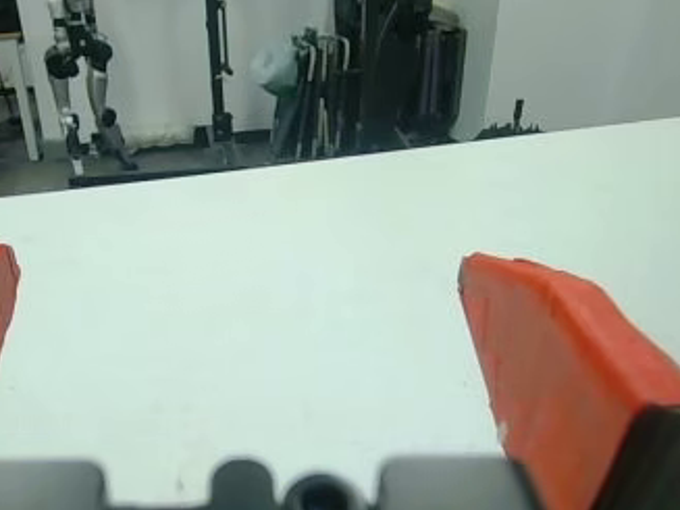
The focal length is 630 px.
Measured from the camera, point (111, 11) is 117.8 inches away.
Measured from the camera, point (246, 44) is 127.3 inches away.
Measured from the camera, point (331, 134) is 114.5 inches away.
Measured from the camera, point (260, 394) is 12.4 inches away.
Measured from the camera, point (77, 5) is 99.7 inches away.
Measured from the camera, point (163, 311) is 15.2 inches away.
